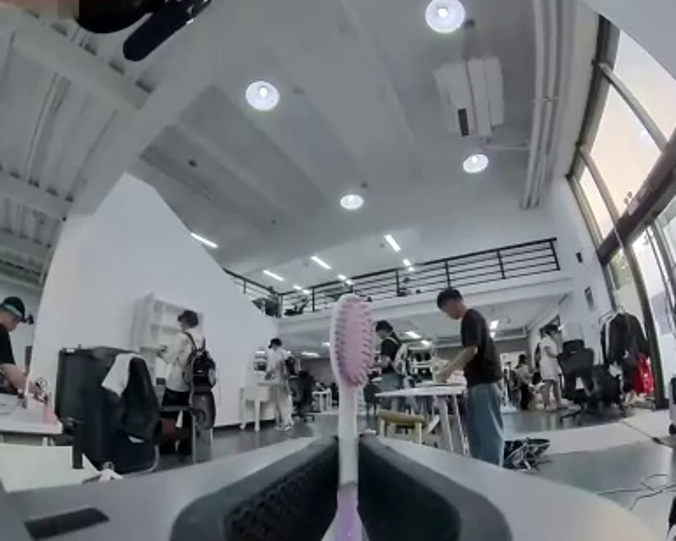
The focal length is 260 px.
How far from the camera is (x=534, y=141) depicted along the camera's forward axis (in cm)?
390.9

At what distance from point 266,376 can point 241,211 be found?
4.863 metres

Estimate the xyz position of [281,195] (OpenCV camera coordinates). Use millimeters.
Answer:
(-1501, -2011, 7032)

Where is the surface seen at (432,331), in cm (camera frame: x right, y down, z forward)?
(234.8, 147.1, 618.5)

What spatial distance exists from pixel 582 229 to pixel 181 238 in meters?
6.902

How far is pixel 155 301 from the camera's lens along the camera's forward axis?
316.9 centimetres

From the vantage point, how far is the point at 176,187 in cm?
630.6

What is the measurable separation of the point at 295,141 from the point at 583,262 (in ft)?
20.328

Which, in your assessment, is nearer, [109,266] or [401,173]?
[109,266]

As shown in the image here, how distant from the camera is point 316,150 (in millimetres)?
5736

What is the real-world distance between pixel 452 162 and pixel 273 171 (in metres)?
4.202

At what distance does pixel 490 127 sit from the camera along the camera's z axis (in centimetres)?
422.9

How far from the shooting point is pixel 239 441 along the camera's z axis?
3060 mm

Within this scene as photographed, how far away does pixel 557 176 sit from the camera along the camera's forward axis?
14.126 ft

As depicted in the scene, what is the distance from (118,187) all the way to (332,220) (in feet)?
16.694

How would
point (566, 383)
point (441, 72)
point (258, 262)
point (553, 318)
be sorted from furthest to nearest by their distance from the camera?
point (258, 262)
point (553, 318)
point (441, 72)
point (566, 383)

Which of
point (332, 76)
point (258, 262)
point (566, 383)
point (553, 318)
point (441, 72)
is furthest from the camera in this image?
point (258, 262)

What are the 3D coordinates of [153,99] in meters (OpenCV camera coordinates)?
(-1.088, -1.043, 1.297)

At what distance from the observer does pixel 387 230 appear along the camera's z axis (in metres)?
6.460

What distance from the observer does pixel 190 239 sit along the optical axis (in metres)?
4.021

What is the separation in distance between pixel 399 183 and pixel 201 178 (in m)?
4.956

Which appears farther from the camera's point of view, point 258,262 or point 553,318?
point 258,262

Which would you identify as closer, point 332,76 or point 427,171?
point 332,76
